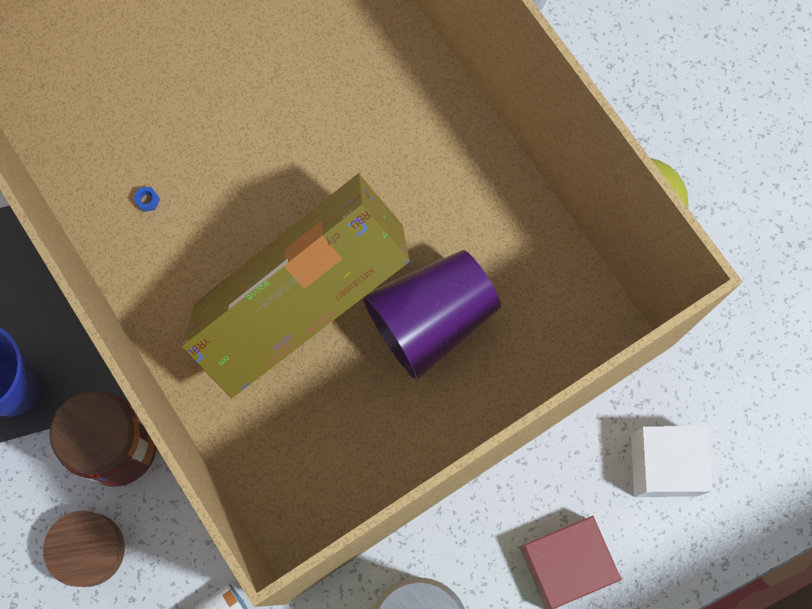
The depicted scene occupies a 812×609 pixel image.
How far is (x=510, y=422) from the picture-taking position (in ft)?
3.337

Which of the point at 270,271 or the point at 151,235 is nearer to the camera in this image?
the point at 270,271

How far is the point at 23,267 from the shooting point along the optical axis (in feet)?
3.443

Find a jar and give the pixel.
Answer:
[101, 439]

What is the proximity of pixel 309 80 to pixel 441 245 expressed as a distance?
20.0cm

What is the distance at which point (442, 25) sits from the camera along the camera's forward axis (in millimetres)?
1079

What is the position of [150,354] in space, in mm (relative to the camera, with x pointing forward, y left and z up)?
(1030, 223, -43)

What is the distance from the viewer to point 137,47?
110.0 centimetres

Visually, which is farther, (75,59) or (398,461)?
(75,59)

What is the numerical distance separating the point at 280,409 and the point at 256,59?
330 millimetres

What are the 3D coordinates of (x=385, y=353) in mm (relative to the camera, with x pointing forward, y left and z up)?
(1031, 18, -43)

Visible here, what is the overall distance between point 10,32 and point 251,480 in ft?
1.571

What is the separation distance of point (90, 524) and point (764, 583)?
985mm

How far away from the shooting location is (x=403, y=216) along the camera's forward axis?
1061 mm

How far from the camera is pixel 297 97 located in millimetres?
1088

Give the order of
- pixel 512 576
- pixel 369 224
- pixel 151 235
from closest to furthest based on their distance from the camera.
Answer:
pixel 369 224, pixel 512 576, pixel 151 235

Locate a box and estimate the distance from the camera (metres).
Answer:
(296,286), 0.914 metres

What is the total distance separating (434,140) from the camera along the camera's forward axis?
1079 millimetres

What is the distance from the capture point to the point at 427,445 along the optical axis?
1.012 metres
